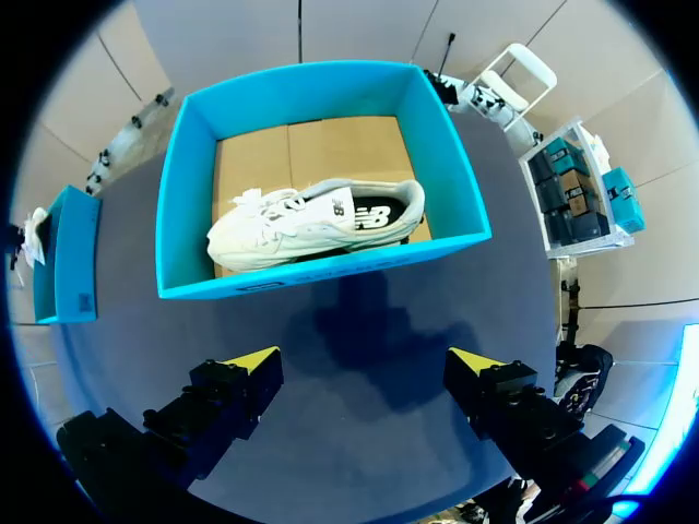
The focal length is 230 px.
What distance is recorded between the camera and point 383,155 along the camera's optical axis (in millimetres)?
371

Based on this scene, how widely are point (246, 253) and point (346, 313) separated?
0.545 feet

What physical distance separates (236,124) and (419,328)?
47.2 centimetres

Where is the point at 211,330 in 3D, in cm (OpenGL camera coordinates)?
(-24.4, -9.8, -29.7)

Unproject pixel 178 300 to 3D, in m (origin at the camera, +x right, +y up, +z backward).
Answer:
(-0.314, -0.055, -0.291)

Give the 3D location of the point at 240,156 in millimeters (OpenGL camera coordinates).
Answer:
(-218, 197, -328)

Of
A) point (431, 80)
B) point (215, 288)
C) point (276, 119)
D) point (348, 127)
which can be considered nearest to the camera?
point (215, 288)

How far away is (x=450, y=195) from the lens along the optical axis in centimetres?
28.9

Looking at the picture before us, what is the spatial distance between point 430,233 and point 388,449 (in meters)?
0.390

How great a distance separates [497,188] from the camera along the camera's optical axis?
41.3 cm

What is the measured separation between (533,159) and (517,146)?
1.423ft

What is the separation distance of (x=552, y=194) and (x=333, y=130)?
1.544m

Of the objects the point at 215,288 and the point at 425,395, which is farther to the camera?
the point at 425,395

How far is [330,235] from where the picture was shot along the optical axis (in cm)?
23.9

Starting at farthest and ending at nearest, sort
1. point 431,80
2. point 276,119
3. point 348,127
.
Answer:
point 431,80, point 348,127, point 276,119

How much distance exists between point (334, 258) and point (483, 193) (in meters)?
0.362

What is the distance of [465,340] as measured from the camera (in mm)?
360

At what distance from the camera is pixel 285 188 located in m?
0.337

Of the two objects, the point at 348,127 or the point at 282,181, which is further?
the point at 348,127

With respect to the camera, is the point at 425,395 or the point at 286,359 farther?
the point at 425,395

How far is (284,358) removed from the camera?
1.024 ft

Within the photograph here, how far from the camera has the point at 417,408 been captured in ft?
1.093

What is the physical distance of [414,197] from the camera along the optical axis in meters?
0.243
